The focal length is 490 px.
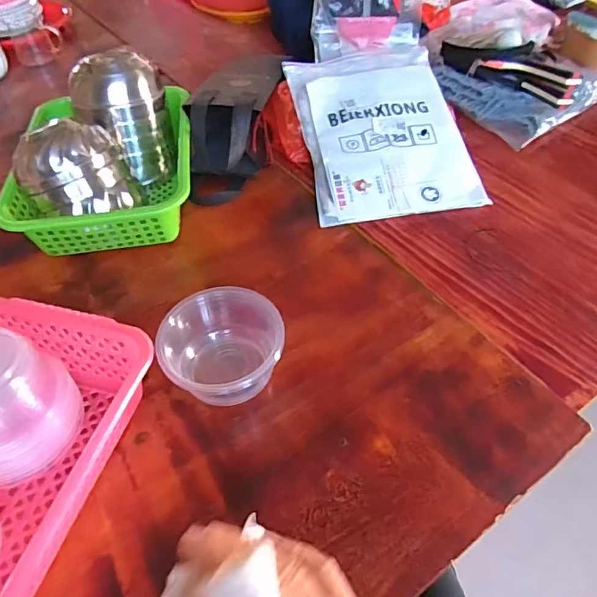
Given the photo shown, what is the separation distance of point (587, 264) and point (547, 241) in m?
0.05

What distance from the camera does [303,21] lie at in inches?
32.69

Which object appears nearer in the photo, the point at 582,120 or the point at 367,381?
the point at 367,381

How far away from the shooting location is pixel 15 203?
0.58m

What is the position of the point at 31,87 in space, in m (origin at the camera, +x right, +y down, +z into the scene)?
(-0.525, -0.416, 0.967)

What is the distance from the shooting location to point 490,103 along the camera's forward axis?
2.536 ft

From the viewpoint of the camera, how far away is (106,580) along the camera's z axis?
0.38 m

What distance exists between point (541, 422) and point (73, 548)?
418mm

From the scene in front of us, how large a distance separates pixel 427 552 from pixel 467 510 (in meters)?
0.05

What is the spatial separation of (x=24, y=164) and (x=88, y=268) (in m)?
0.14

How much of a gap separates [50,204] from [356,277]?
369mm

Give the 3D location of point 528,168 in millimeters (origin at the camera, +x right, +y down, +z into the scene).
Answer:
(330, -187, 706)

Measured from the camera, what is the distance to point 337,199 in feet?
2.13

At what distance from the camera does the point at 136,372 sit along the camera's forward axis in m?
0.42

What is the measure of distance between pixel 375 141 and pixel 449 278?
0.23 metres

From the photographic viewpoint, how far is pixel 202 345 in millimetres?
501

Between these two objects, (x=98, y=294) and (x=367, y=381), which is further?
(x=98, y=294)

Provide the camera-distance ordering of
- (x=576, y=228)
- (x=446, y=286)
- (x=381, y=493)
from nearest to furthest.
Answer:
(x=381, y=493)
(x=446, y=286)
(x=576, y=228)

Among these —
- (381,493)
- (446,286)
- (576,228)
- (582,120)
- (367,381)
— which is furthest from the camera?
(582,120)

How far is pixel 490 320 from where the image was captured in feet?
1.75

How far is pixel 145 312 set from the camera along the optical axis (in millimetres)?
557

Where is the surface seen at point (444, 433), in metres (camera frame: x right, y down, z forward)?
(0.134, 0.124, 0.451)

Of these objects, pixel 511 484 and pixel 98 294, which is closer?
pixel 511 484
